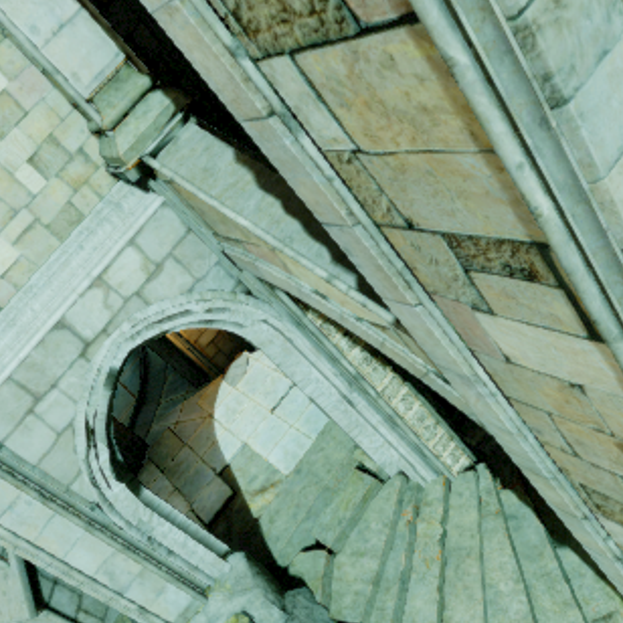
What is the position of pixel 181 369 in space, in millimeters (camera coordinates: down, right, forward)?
(1338, -3073, 14678)

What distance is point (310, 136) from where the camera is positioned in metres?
3.93

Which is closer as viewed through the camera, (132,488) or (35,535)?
(35,535)

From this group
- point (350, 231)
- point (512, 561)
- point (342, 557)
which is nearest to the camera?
point (350, 231)

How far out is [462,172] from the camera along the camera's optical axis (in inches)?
128

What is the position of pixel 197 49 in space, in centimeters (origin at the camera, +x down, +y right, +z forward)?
(-154, -69, 377)

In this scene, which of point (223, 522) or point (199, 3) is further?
point (223, 522)

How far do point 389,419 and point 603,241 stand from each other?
23.1 ft

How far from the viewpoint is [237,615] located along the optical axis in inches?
341

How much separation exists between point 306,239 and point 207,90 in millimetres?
2959

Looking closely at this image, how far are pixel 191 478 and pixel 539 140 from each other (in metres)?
11.4

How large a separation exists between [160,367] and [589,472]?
12.8 m

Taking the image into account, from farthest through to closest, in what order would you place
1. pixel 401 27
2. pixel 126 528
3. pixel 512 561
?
1. pixel 512 561
2. pixel 126 528
3. pixel 401 27

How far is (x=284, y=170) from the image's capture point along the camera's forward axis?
4411 millimetres

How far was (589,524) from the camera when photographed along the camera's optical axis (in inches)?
270

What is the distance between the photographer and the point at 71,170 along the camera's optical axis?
7028mm

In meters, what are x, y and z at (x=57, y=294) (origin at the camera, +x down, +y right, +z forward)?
(-0.19, -2.85, 6.92)

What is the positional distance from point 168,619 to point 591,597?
568 centimetres

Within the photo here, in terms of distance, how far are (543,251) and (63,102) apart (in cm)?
555

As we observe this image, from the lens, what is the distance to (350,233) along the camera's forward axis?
180 inches

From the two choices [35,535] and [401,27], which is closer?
[401,27]

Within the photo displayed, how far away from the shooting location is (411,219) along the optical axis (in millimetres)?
3998

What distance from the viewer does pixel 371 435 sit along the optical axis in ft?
32.6
